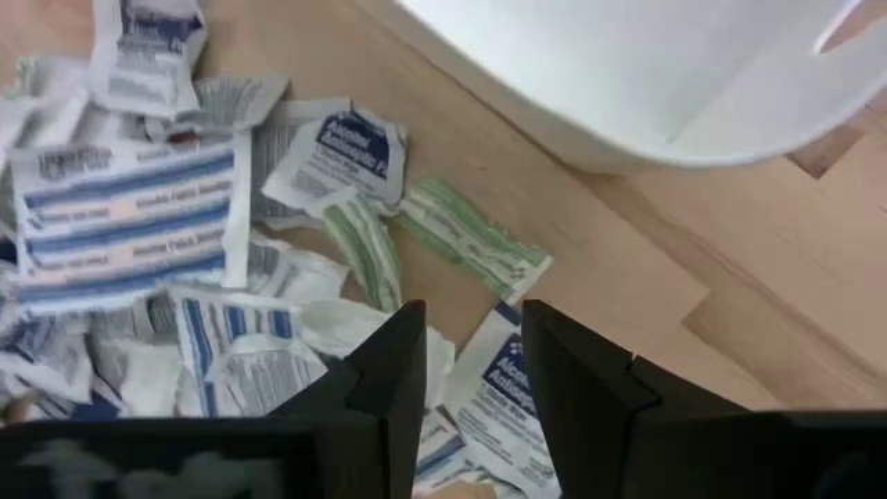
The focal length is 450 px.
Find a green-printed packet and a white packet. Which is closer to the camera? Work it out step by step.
Green-printed packet: at (441, 219), depth ≈ 15.4 cm
White packet: at (148, 29), depth ≈ 17.5 cm
Depths: 15.4 < 17.5
Answer: green-printed packet
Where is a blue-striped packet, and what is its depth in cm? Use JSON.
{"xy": [219, 313], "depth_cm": 15.1}
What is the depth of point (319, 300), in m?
0.157
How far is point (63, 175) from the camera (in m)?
0.165
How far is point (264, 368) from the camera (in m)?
0.148
